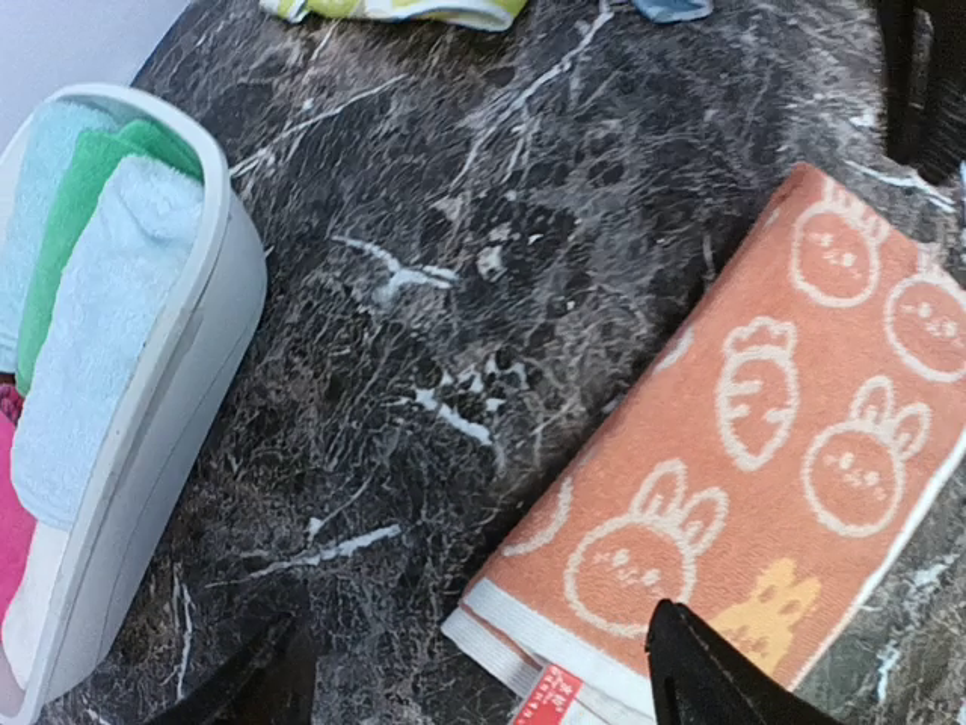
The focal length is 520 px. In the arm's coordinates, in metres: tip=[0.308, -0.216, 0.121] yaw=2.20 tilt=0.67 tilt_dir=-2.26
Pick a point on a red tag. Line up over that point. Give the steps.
Red tag: at (548, 703)
Where the gripper would land: (529, 566)
Error right in the image ≈ 0.008 m
Error up in the image ≈ -0.052 m
Image right, in the arm's axes = (cos(yaw), sin(yaw)) = (cos(2.20), sin(2.20)) = (-0.589, 0.808)
Image up, in the arm's axes = (-sin(yaw), cos(yaw)) = (-0.808, -0.589)
Move = error right × image right + error up × image up = 0.008 × (-0.589, 0.808) + (-0.052) × (-0.808, -0.589) = (0.037, 0.037) m
Goal = tip + move = (0.308, -0.216) + (0.037, 0.037) = (0.345, -0.179) m
Length of the move = √(0.037² + 0.037²) = 0.052 m
Lined up before the move (within 0.02 m)? 0.052 ≥ 0.02, so no
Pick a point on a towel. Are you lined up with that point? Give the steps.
Towel: at (756, 484)
Where the gripper would land: (529, 566)
Error right in the image ≈ 0.088 m
Error up in the image ≈ 0.024 m
Image right, in the arm's axes = (cos(yaw), sin(yaw)) = (cos(2.20), sin(2.20)) = (-0.589, 0.808)
Image up, in the arm's axes = (-sin(yaw), cos(yaw)) = (-0.808, -0.589)
Move = error right × image right + error up × image up = 0.088 × (-0.589, 0.808) + 0.024 × (-0.808, -0.589) = (-0.071, 0.057) m
Goal = tip + move = (0.308, -0.216) + (-0.071, 0.057) = (0.237, -0.159) m
Length of the move = √((-0.071)² + 0.057²) = 0.091 m
Lined up (within 0.02 m)? 0.091 ≥ 0.02, so no
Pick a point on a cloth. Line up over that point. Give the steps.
Cloth: at (101, 150)
Where the gripper would land: (529, 566)
Error right in the image ≈ -0.193 m
Error up in the image ≈ 0.184 m
Image right, in the arm's axes = (cos(yaw), sin(yaw)) = (cos(2.20), sin(2.20)) = (-0.589, 0.808)
Image up, in the arm's axes = (-sin(yaw), cos(yaw)) = (-0.808, -0.589)
Move = error right × image right + error up × image up = -0.193 × (-0.589, 0.808) + 0.184 × (-0.808, -0.589) = (-0.035, -0.264) m
Goal = tip + move = (0.308, -0.216) + (-0.035, -0.264) = (0.273, -0.480) m
Length of the move = √((-0.035)² + (-0.264)²) = 0.266 m
Lined up before the move (within 0.02 m)? 0.266 ≥ 0.02, so no
